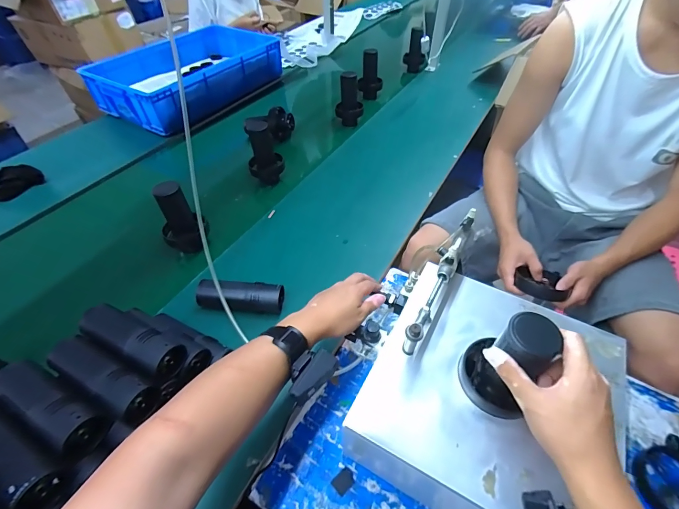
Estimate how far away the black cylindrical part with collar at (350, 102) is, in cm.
116.2
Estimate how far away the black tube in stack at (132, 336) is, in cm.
50.1
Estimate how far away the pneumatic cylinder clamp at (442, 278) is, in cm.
51.5
